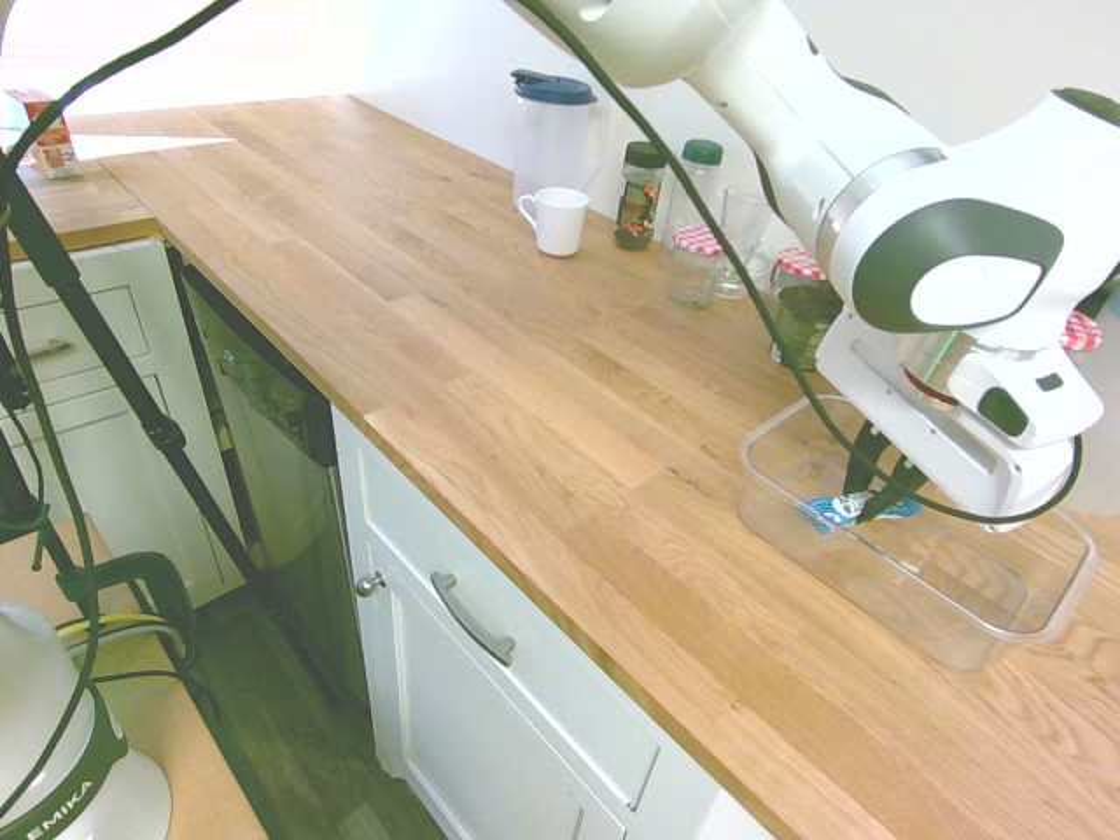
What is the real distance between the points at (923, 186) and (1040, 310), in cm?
12.2
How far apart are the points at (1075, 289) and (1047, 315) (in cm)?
2.1
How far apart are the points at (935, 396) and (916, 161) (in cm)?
17.7
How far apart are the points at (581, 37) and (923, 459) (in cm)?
39.7
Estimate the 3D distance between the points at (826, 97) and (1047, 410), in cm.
23.2
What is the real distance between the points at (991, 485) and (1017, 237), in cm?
18.8
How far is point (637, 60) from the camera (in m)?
0.265
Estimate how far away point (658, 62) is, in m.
0.265
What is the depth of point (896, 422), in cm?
51.9
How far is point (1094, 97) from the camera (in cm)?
35.0
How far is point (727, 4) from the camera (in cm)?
24.7
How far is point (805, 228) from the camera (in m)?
0.420
